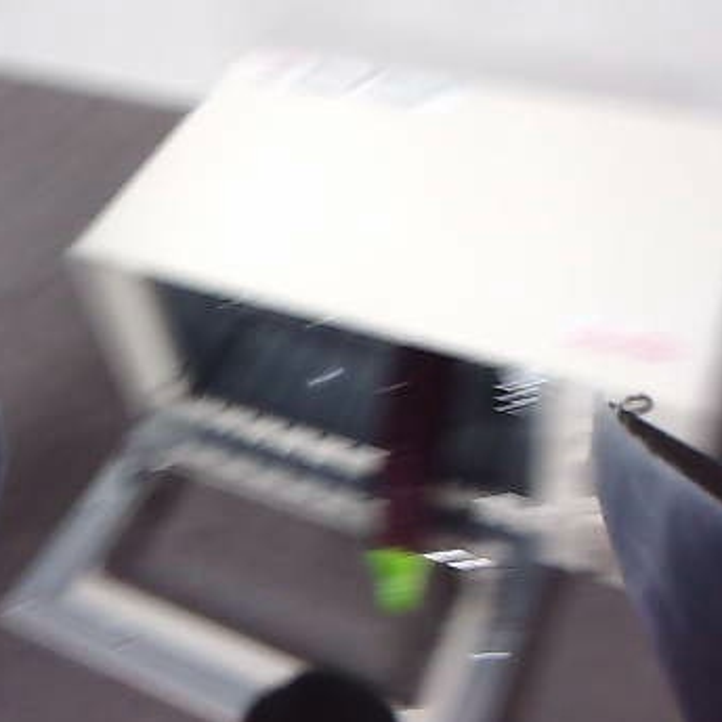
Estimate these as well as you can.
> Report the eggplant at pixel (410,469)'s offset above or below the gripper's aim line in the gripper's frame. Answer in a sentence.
It's 9.4in down.
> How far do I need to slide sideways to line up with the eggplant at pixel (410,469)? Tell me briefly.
2.3in right, roughly.
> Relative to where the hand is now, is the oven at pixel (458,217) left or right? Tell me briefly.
Should be right.
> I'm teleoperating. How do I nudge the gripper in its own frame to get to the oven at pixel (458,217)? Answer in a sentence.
It's 3.4in right, 4.2in down and 15.8in forward in the gripper's frame.
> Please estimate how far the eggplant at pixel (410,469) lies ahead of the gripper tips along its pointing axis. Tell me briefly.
13.7in more.
